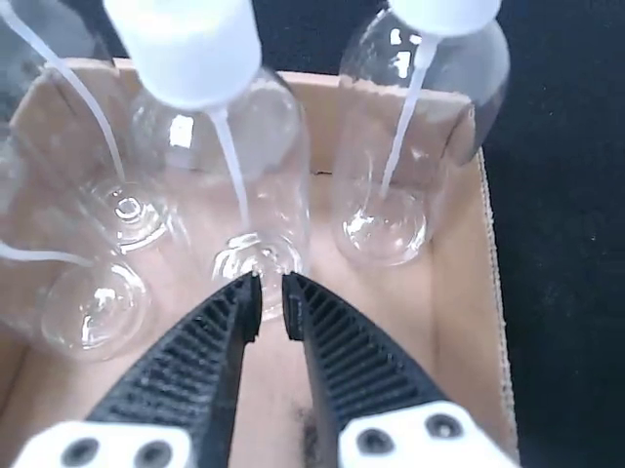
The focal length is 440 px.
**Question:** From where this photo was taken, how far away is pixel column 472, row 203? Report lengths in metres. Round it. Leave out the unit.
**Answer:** 0.14

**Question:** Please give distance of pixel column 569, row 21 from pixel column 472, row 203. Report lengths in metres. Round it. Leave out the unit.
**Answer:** 0.18

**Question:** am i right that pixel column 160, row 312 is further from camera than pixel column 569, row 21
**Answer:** no

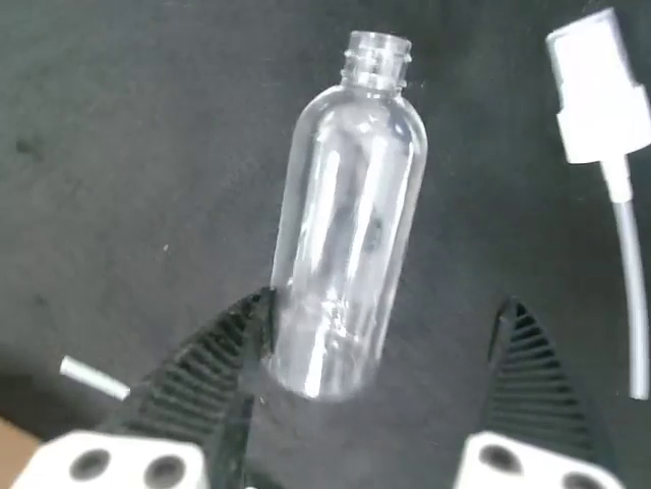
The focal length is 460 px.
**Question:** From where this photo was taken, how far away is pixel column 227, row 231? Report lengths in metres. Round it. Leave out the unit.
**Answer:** 0.18

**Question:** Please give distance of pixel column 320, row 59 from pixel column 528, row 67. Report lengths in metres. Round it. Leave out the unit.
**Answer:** 0.07

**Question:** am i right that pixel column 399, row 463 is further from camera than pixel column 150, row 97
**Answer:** yes

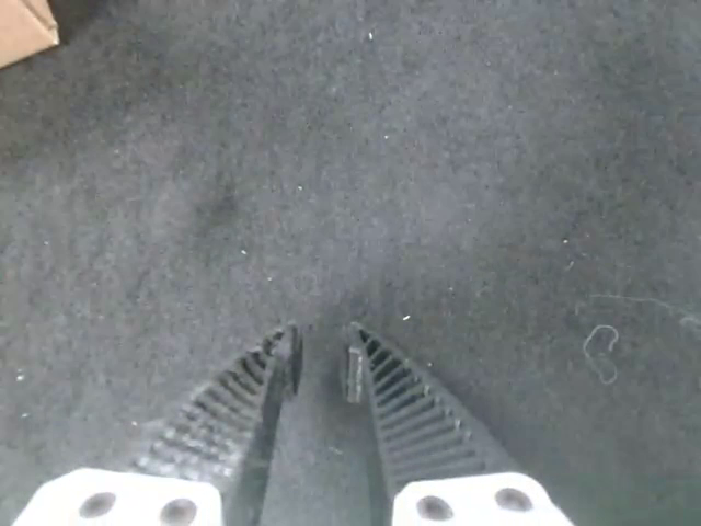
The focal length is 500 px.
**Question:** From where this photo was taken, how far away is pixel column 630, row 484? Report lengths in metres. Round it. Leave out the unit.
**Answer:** 0.14

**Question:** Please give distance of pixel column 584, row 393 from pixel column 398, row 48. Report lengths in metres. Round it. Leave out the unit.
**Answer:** 0.11

